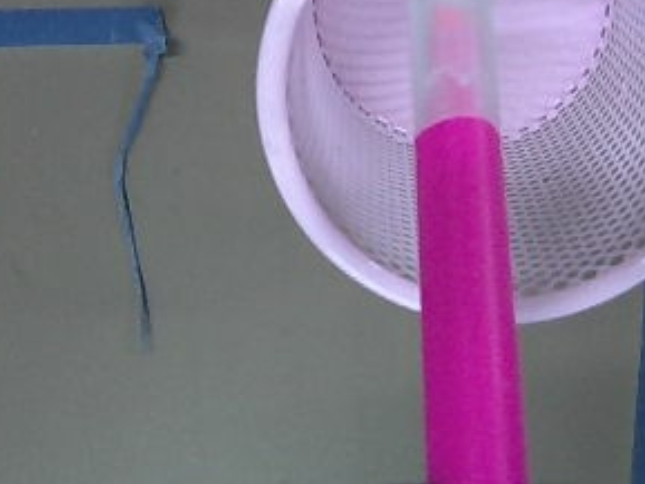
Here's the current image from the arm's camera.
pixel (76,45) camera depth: 283 millimeters
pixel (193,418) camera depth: 329 millimeters
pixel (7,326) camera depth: 318 millimeters
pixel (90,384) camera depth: 325 millimeters
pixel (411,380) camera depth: 321 millimeters
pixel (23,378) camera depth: 325 millimeters
